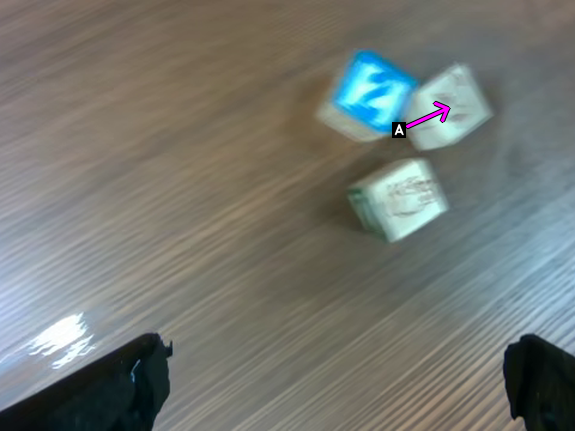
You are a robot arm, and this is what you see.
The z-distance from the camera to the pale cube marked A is 19 centimeters.
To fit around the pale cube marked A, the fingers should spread 4 centimeters.
